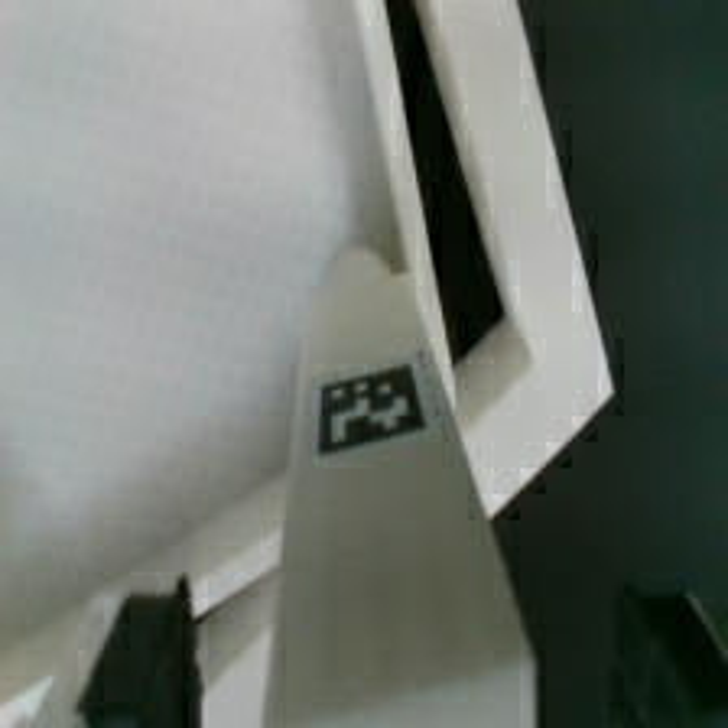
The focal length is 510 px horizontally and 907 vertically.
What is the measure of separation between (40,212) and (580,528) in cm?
20.5

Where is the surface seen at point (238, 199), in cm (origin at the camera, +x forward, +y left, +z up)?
(17.2, 4.4, 3.0)

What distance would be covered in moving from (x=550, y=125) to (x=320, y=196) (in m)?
0.080

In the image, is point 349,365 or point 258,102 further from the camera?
point 258,102

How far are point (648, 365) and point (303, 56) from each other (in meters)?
0.141

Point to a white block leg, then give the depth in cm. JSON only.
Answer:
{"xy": [391, 537], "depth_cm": 7.6}

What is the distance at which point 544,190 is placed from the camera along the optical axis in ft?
0.497

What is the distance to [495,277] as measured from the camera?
178 millimetres

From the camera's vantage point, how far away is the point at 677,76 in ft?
0.576

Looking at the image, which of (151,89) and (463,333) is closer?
(151,89)

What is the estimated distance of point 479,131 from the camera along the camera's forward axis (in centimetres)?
14.8

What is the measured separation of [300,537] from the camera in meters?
0.080

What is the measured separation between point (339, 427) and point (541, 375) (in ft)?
0.282

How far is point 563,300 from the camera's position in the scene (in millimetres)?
159

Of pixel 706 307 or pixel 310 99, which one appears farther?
pixel 706 307

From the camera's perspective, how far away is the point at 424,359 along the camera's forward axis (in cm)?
11.5

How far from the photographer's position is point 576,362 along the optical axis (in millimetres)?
162

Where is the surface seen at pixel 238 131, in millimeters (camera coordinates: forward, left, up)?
(168, 43, 42)

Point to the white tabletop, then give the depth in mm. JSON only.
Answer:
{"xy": [164, 261], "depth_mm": 174}
